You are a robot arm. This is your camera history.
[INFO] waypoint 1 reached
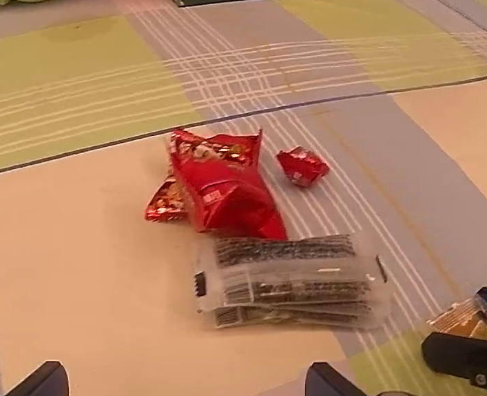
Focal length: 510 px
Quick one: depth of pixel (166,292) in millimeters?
235 mm
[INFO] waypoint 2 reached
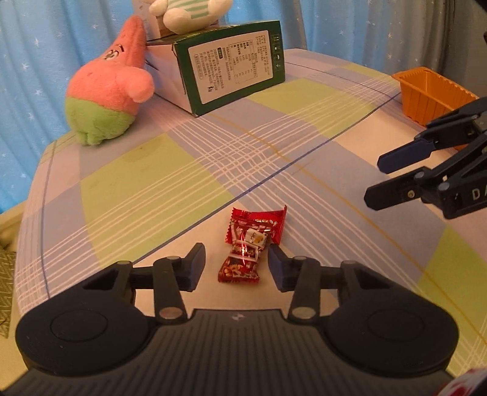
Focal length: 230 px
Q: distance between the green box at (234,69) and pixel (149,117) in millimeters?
170 mm
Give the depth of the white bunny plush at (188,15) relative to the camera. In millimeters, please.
253 mm
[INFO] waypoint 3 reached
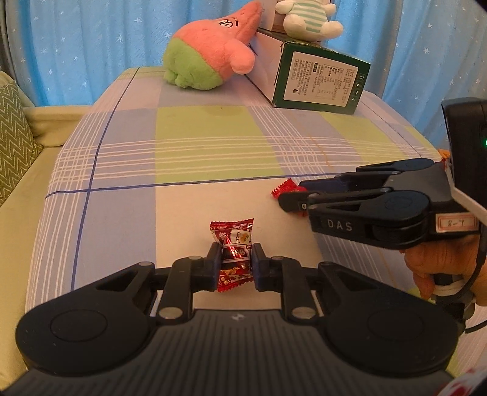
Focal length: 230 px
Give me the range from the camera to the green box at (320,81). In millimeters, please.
369 mm
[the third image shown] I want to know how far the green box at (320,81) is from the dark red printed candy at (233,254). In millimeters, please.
371 mm
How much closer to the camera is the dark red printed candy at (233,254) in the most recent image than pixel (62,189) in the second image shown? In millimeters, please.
129 mm
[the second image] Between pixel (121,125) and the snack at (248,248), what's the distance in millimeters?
297 mm
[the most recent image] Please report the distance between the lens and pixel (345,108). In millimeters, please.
425 mm
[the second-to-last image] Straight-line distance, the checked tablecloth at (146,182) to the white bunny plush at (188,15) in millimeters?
252 mm
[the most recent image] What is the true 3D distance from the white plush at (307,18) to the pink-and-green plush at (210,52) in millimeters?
186 mm
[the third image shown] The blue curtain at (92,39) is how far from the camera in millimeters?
593 mm
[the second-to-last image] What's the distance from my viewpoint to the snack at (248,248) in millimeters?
162 mm
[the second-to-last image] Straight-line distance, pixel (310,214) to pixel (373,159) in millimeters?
122 mm
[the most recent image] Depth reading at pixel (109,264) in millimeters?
165 mm
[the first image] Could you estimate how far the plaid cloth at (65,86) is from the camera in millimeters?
346 mm
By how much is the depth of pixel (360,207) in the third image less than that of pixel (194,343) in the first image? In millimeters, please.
84 mm
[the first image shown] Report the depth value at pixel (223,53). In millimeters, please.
397 mm
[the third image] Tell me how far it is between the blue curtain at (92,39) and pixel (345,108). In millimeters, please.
918 mm
